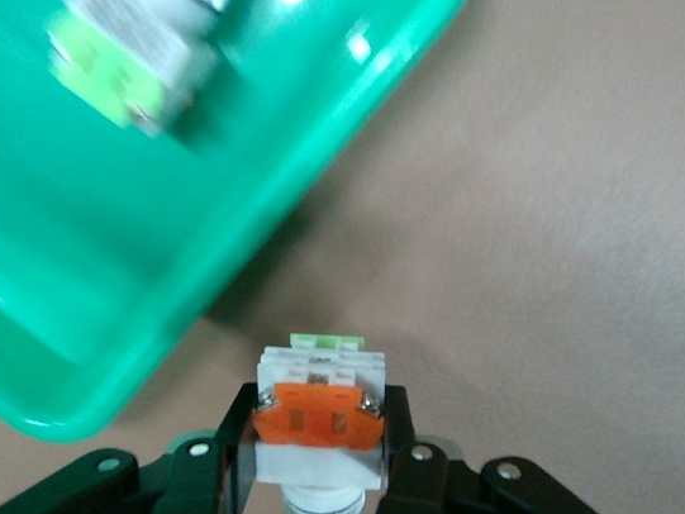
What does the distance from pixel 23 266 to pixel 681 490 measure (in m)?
0.30

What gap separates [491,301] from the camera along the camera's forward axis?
0.624ft

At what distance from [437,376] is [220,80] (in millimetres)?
143

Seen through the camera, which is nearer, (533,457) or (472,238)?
(472,238)

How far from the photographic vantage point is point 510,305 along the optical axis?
0.623 ft

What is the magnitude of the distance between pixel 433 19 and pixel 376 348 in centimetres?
12.4

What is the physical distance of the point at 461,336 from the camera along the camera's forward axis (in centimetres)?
19.6

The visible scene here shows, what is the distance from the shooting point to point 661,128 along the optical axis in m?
0.16

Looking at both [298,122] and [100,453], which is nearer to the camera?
[100,453]

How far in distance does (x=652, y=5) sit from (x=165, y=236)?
189mm

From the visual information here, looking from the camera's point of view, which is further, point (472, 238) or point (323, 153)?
point (472, 238)

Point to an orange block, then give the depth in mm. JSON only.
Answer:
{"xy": [318, 427], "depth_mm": 136}

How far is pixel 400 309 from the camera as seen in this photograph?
195 millimetres

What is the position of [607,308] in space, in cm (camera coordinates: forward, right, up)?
(18.6, 10.2, -2.0)

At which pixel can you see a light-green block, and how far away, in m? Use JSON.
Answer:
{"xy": [131, 61], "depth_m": 0.145}

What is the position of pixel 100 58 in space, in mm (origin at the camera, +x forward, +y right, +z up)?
(146, -72, 59)

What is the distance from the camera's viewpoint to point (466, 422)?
0.686 ft

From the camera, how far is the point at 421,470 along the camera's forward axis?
0.11 m

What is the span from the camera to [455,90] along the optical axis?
166 millimetres
